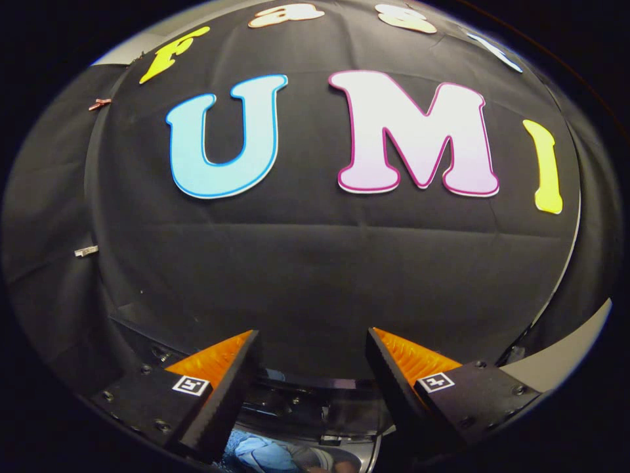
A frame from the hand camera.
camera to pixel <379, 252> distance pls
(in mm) approximately 397 mm
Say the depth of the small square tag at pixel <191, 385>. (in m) approximately 0.057 m
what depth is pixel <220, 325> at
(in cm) approximately 51.4 cm
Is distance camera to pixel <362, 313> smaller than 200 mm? no
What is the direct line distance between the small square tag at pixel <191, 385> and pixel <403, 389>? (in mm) approximately 92 mm
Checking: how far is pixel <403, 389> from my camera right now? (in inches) approximately 2.6 in
